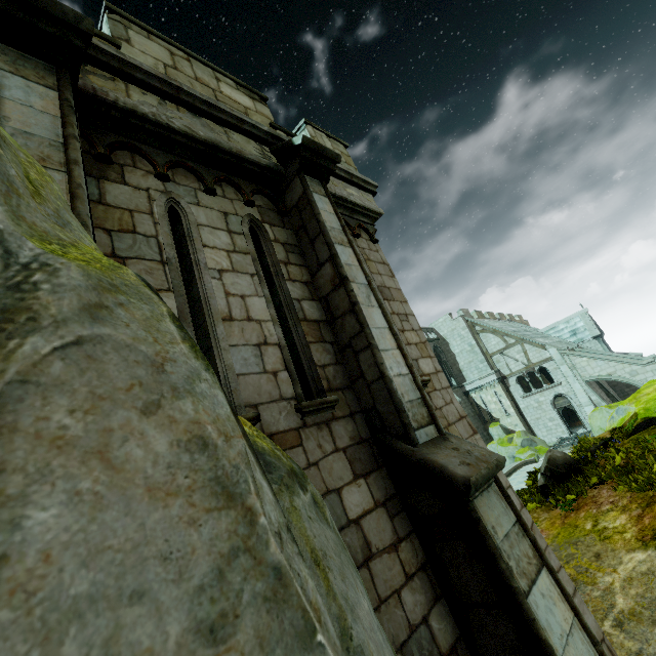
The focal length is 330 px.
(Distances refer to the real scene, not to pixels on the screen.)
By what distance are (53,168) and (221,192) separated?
1970 millimetres

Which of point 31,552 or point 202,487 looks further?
point 202,487

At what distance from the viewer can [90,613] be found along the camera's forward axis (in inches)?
20.3

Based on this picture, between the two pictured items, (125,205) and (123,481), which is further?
(125,205)

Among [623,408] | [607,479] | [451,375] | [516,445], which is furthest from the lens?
[451,375]

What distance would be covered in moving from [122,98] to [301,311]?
9.47 feet

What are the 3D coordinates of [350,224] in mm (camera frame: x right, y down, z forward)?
(387, -1811, 5766)

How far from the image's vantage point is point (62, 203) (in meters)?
1.22

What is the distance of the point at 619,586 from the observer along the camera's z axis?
6.85 metres

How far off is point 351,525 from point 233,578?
8.25ft

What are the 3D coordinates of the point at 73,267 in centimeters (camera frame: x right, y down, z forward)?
(-64, -15, 82)

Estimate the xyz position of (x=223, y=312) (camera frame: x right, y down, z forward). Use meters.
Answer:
(-1.01, -0.15, 3.19)

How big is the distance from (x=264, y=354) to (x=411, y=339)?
2.78 metres

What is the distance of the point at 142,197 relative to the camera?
3.27 metres

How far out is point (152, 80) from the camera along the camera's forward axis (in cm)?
379

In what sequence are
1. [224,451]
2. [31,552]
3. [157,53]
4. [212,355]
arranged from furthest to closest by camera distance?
[157,53] > [212,355] > [224,451] > [31,552]

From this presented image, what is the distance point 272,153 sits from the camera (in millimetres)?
4871

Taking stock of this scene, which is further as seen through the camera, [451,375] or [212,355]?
[451,375]

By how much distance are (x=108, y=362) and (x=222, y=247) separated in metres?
3.10

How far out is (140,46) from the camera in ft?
13.6

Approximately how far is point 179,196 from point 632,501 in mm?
12243

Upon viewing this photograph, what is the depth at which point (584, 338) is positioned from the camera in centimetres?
3466

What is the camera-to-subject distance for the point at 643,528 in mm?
7656
